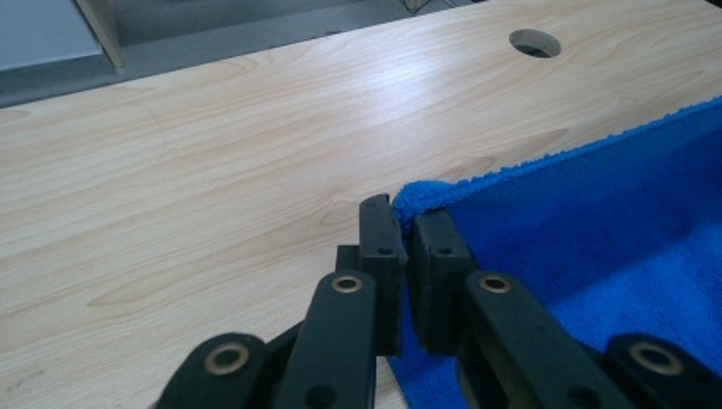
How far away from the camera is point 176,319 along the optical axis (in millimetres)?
185

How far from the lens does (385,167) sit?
0.821ft

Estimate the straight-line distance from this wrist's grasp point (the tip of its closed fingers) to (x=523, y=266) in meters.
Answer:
0.102

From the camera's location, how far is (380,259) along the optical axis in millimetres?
77

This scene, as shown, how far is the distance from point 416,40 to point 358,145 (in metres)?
0.150

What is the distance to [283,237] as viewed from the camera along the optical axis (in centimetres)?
21.5

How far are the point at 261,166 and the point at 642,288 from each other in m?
0.226

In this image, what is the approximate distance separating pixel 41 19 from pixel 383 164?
131.1 centimetres

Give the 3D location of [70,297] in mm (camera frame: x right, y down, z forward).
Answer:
(-150, 48, 188)

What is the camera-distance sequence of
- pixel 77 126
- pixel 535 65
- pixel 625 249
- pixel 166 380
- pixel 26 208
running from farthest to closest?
pixel 535 65 > pixel 77 126 > pixel 26 208 > pixel 625 249 > pixel 166 380

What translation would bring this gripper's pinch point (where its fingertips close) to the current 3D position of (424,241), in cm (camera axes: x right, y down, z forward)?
(0.4, 0.1, -3.1)

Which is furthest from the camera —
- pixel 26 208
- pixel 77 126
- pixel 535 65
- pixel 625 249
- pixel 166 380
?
pixel 535 65

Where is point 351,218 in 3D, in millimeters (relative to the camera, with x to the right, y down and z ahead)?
(-6, 9, 225)

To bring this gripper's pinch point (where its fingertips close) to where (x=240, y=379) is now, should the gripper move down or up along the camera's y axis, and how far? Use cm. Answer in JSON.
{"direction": "down", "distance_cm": 1.8}

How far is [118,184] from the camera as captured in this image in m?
0.232

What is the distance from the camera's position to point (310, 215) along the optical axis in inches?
8.85

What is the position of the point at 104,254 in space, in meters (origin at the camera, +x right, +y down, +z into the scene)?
(-0.142, 0.028, 0.203)

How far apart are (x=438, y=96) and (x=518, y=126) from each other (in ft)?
0.217

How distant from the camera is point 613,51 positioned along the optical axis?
13.75 inches

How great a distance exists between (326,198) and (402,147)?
0.070m

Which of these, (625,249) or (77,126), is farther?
(77,126)

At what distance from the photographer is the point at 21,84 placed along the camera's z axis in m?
1.121

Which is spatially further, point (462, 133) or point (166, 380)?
point (462, 133)

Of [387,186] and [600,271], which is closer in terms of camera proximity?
[600,271]

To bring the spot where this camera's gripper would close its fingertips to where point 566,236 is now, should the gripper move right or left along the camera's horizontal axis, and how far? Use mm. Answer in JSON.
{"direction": "right", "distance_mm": 96}

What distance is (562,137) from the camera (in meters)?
0.276

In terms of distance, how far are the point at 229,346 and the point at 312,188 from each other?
0.182 metres
